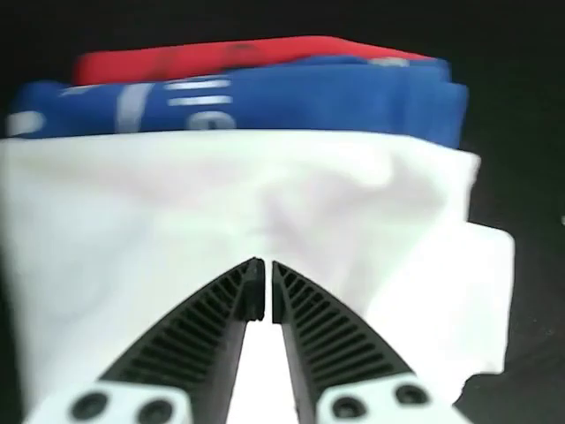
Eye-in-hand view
**What's the distance to the surface at (x=144, y=352) from the camera position? Tell me briefly.**
The camera sees the surface at (x=144, y=352) at a depth of 8.9 cm.

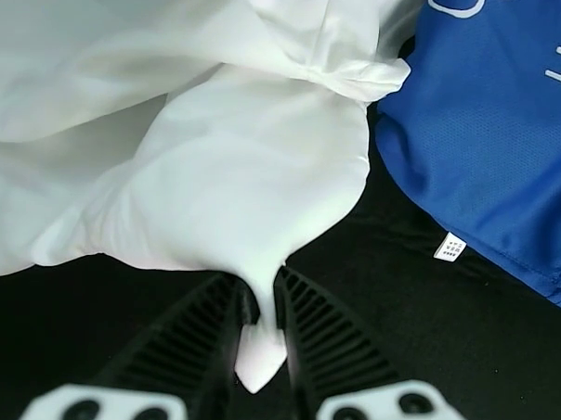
**What's the distance to the white shirt located at (x=218, y=156) from the camera position? Tell me briefly.**
The camera sees the white shirt located at (x=218, y=156) at a depth of 15.5 cm.

